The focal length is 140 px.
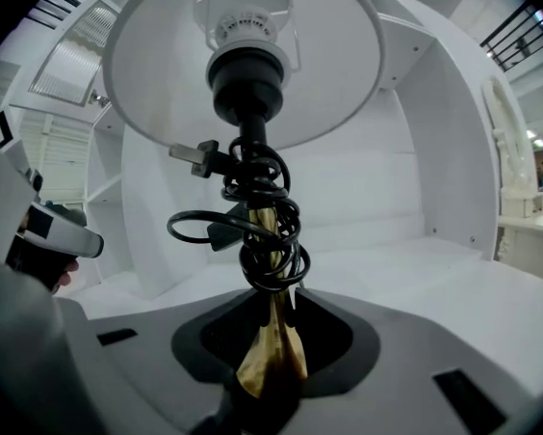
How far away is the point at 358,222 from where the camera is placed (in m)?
0.367

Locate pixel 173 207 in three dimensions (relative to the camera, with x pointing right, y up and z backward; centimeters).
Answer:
(-24.7, 2.5, -33.2)

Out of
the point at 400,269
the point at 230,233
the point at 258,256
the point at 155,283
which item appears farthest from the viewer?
the point at 155,283

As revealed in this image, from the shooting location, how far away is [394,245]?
1.039 feet

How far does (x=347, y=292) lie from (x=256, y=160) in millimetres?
223

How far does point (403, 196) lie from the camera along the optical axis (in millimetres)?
337

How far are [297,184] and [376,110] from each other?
0.358 metres

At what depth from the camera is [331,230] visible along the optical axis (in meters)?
0.379

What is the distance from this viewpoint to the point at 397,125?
0.324 meters

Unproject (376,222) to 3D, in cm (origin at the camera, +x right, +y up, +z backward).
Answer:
(29.6, -1.2, -35.4)

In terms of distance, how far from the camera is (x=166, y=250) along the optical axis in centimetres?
29.0

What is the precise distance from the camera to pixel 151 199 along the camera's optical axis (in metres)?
0.267

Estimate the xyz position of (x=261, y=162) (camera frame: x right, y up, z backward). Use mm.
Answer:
(-6, 34, -88)

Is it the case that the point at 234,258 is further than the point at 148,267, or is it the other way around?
the point at 234,258

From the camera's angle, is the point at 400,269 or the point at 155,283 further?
the point at 155,283

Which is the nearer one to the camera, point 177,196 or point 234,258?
point 177,196

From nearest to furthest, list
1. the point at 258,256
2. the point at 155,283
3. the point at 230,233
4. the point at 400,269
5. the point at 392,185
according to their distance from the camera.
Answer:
the point at 258,256, the point at 230,233, the point at 400,269, the point at 155,283, the point at 392,185

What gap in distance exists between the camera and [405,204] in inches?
13.27

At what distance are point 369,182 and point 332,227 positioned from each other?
6.58 inches

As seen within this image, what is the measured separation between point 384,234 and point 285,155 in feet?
1.194

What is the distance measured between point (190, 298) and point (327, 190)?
0.416 metres

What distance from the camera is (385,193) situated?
350mm
